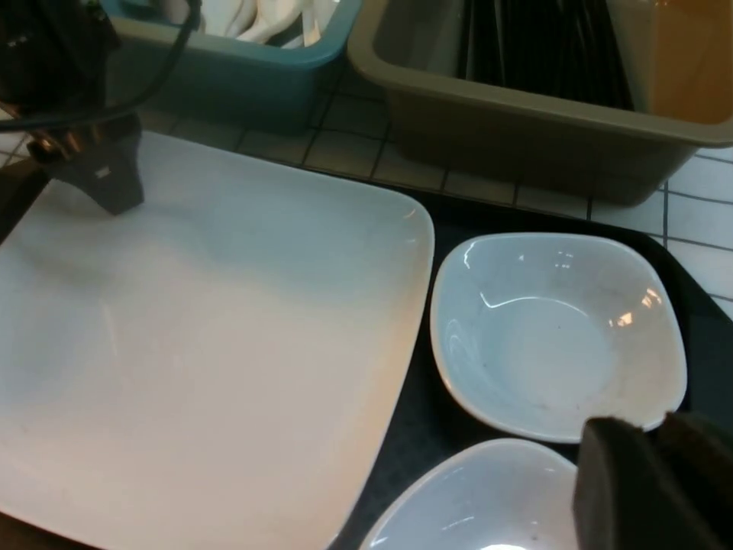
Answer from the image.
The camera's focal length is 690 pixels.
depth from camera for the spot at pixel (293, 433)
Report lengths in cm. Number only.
35.9
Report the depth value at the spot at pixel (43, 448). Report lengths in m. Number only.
0.353
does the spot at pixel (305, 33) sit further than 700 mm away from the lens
No
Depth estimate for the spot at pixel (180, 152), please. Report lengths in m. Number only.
0.451
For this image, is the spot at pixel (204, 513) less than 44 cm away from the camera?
Yes
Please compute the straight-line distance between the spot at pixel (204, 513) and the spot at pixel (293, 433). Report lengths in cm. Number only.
5.7
